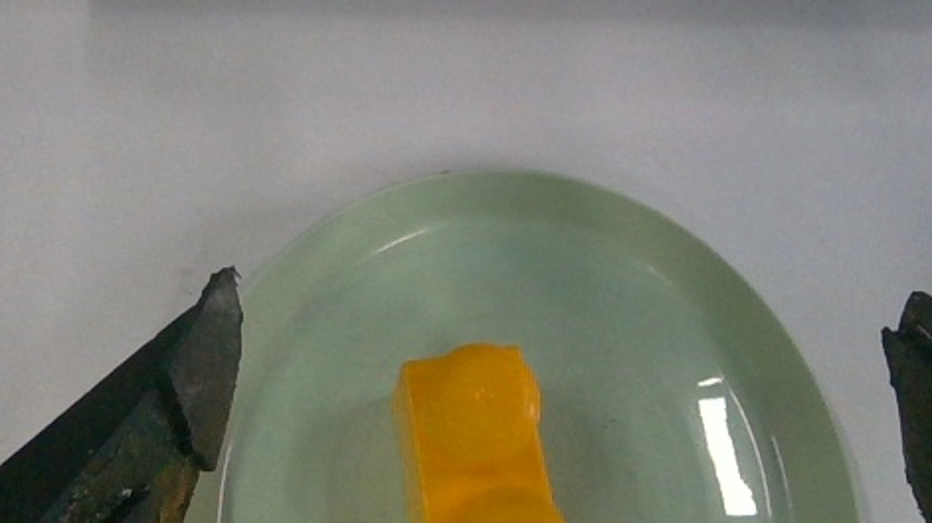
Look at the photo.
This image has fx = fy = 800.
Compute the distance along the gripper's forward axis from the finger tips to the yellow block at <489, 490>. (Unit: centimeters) 3 centimeters ahead.
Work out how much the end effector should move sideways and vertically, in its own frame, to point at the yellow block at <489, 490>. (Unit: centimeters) It's 1 centimeter to the left and 7 centimeters down in the gripper's frame.
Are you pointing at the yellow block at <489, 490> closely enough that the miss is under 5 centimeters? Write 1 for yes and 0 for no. 0
